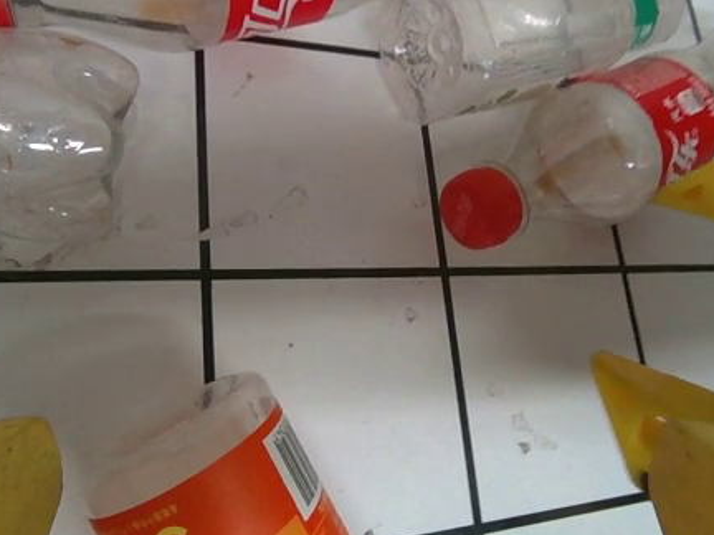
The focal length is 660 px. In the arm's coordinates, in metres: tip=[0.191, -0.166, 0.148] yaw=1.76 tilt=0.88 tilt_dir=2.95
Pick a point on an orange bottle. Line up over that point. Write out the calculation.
Orange bottle: pixel (217, 507)
Where the gripper would land: (224, 446)
Error right in the picture ≈ -0.001 m
Error up in the picture ≈ -0.014 m
Picture right, in the arm's axes = (cos(yaw), sin(yaw)) = (cos(1.76), sin(1.76)) = (-0.188, 0.982)
Picture up, in the arm's axes = (-sin(yaw), cos(yaw)) = (-0.982, -0.188)
Move = error right * picture right + error up * picture up = -0.001 * (-0.188, 0.982) + (-0.014) * (-0.982, -0.188) = (0.014, 0.002) m
Target = tip + move = (0.191, -0.166) + (0.014, 0.002) = (0.205, -0.164) m
Length of the move = sqrt(0.014^2 + 0.002^2) = 0.014 m
Lined up already (within 0.02 m)? 0.014 < 0.02, so yes
